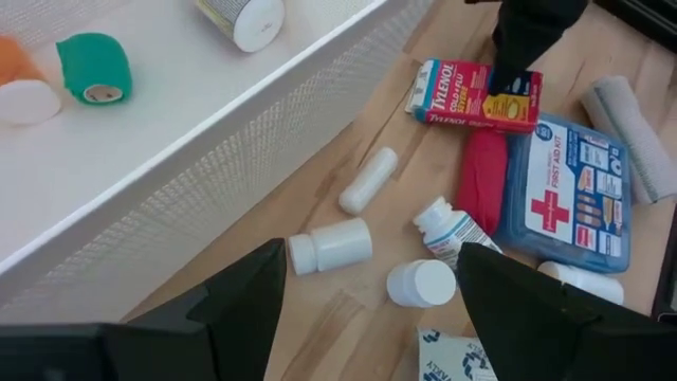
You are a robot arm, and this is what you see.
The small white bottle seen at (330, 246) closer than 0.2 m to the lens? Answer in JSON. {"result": false}
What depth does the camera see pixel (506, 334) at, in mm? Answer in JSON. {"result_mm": 80}
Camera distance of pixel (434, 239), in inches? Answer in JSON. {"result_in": 14.0}
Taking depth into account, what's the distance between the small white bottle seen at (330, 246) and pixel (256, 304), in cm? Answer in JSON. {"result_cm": 25.5}
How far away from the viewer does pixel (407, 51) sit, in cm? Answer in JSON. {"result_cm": 47.5}
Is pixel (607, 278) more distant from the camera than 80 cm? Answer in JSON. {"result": false}
